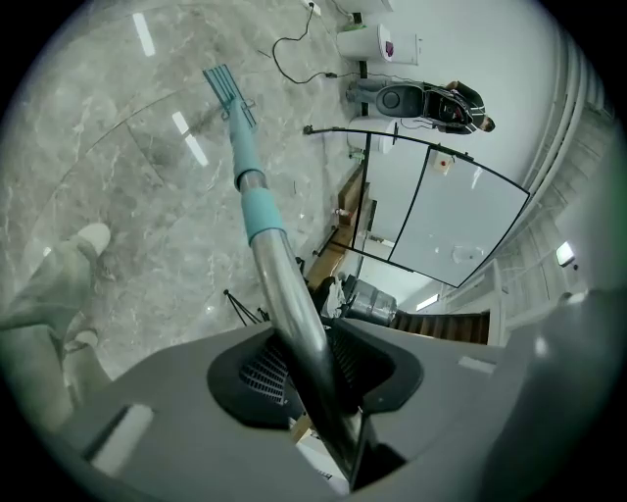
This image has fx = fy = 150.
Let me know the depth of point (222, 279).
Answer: 2.4 feet
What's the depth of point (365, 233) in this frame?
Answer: 11.3 feet
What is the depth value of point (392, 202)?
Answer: 8.0 feet
